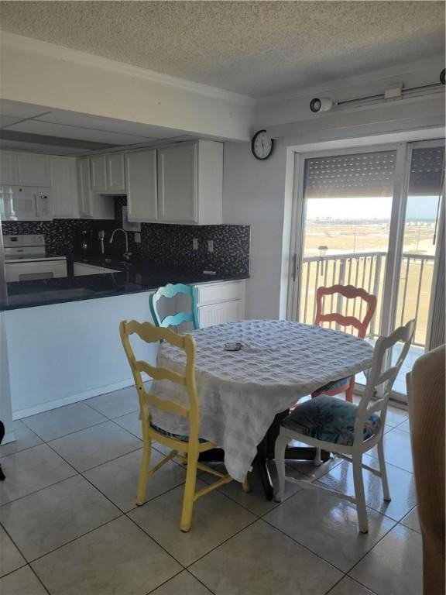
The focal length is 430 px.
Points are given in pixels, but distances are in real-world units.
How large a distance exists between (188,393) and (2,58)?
207 centimetres

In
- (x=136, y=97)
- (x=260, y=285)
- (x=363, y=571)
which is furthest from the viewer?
(x=260, y=285)

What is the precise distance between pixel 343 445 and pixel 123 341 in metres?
1.11

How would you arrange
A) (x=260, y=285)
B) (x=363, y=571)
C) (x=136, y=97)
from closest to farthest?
(x=363, y=571) < (x=136, y=97) < (x=260, y=285)

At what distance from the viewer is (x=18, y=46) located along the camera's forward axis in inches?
93.3

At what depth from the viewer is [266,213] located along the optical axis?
3.70 meters

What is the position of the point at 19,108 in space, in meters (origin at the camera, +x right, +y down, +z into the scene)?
(-1.27, -1.18, 2.67)

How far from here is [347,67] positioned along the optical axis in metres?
2.76

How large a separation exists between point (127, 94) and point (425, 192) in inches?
85.4

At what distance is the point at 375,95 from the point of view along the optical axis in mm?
2855

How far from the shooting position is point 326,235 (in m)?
3.59

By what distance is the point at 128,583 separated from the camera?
1.68 metres

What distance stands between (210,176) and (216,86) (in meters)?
0.81

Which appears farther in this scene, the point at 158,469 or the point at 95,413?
the point at 95,413

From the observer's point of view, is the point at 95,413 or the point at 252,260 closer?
the point at 95,413

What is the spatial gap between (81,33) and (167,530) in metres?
2.55

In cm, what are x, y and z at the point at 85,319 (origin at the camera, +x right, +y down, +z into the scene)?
(-102, 16, 318)

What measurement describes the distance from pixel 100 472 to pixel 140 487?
0.39 meters

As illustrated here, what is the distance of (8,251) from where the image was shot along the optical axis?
514cm

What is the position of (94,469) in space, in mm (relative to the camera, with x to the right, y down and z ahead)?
(-730, 971, 2422)

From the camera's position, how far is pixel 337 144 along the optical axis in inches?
128

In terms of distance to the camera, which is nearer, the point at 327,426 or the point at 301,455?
the point at 327,426

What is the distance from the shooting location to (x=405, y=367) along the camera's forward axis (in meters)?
3.45
